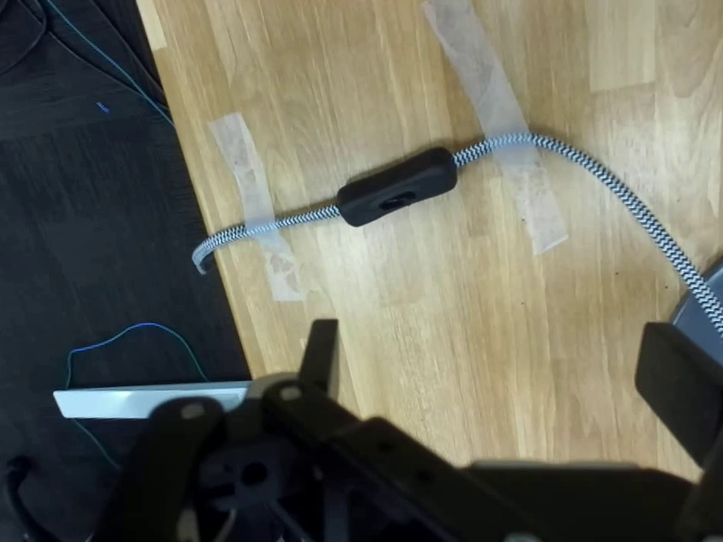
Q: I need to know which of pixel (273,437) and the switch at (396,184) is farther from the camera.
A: The switch at (396,184)
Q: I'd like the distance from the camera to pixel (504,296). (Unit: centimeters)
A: 28.8cm
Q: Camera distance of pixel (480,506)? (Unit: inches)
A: 2.9in
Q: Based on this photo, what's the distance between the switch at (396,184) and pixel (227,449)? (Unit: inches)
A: 6.7in
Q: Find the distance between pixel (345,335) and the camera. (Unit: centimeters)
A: 32.2cm
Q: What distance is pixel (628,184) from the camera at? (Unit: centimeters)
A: 25.2cm
